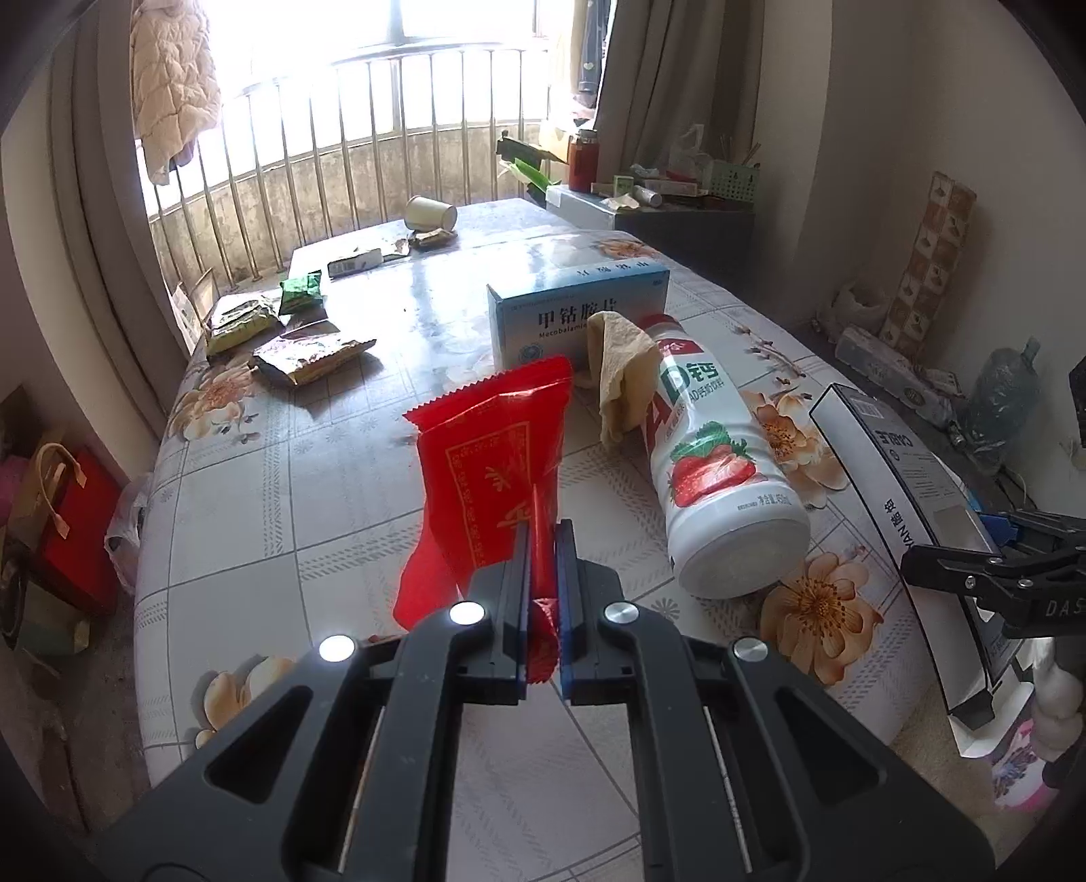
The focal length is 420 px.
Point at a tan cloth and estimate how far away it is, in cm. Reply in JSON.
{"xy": [622, 374], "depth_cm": 20.4}
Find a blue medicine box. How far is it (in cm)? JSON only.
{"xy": [577, 305], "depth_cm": 26.6}
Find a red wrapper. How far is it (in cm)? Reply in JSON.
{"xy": [495, 454], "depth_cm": 12.8}
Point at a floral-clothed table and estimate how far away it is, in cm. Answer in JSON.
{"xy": [285, 489], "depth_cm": 22.4}
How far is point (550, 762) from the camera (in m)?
0.13
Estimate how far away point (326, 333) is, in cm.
33.9
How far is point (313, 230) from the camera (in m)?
1.68
